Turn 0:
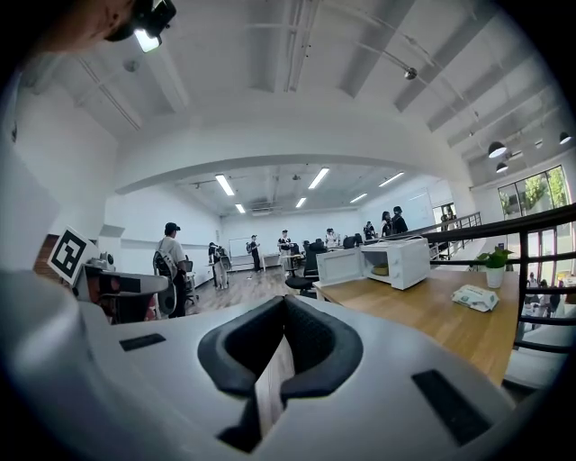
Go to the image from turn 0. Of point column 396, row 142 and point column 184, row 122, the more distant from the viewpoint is point column 396, row 142.
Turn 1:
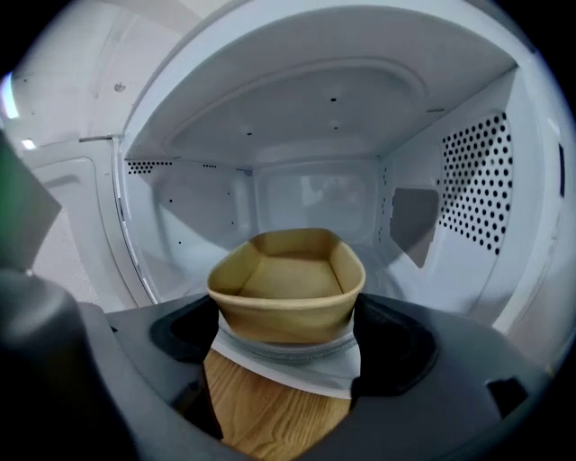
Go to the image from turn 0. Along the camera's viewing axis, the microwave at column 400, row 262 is 0.6 m out.
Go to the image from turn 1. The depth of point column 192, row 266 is 0.2 m.
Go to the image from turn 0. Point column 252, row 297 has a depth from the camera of 2.9 m.
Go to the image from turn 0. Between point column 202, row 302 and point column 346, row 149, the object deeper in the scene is point column 202, row 302.
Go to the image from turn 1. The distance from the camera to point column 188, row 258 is 0.2 m.
